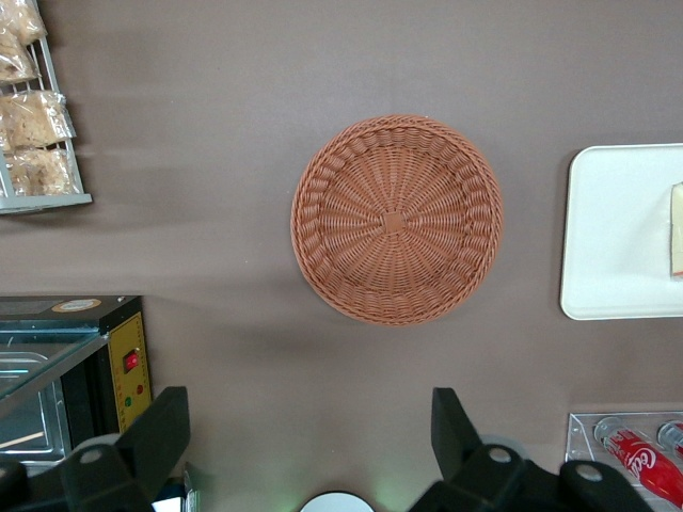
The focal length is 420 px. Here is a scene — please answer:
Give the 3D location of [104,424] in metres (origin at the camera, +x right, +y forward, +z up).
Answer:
(-0.328, 0.561, -0.222)

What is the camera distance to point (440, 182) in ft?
1.992

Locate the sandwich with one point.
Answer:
(678, 228)

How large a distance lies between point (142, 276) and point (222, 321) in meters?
0.143

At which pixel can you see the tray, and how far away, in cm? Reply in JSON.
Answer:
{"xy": [614, 236], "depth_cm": 63.2}

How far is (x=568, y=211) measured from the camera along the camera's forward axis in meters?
0.623

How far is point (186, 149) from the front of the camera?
612mm

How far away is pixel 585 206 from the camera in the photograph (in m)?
0.623

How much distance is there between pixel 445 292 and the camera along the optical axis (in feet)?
2.021

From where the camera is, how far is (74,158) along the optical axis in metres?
0.589

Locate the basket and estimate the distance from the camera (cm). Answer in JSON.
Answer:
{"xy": [395, 219], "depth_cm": 61.8}

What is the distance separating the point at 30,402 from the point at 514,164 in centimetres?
76.8

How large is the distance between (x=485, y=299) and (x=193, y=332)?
1.541ft

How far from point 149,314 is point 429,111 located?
21.03 inches

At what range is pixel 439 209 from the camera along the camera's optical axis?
615mm

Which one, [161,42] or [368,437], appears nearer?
[161,42]

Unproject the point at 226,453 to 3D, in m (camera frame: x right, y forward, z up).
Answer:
(-0.203, 0.711, -0.332)

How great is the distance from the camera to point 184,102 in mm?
599

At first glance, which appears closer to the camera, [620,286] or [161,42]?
[161,42]
